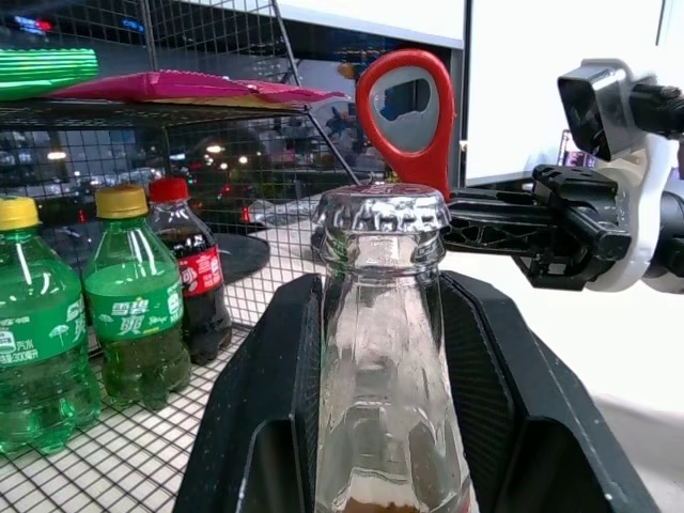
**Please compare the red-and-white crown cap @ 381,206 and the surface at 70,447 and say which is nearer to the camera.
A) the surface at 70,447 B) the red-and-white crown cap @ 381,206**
B)

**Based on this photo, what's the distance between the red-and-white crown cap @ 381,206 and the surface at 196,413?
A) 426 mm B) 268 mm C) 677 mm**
B)

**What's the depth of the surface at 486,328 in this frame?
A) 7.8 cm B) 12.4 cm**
A)

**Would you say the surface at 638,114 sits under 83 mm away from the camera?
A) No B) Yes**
A)

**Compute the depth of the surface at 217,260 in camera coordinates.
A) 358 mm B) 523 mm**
A)

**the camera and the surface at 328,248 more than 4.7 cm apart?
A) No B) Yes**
B)

